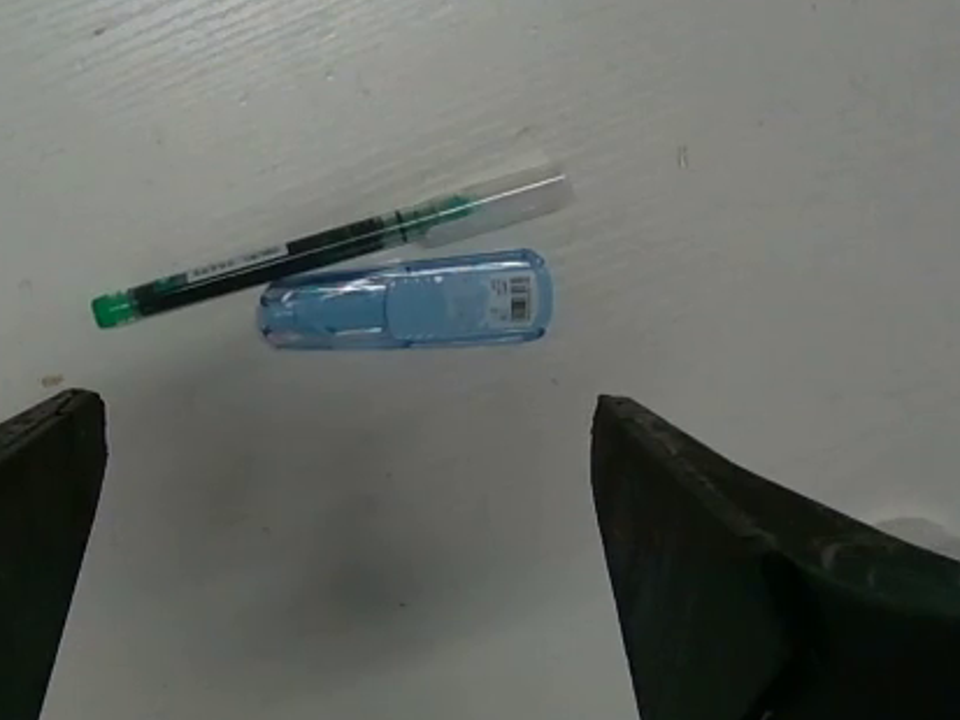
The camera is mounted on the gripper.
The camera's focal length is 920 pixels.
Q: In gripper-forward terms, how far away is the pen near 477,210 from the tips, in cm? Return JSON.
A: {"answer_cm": 11.4}
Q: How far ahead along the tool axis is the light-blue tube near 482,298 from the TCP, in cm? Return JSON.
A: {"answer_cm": 8.9}
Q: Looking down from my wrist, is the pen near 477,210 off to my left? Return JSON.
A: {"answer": false}
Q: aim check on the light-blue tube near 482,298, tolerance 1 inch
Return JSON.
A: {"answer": false}
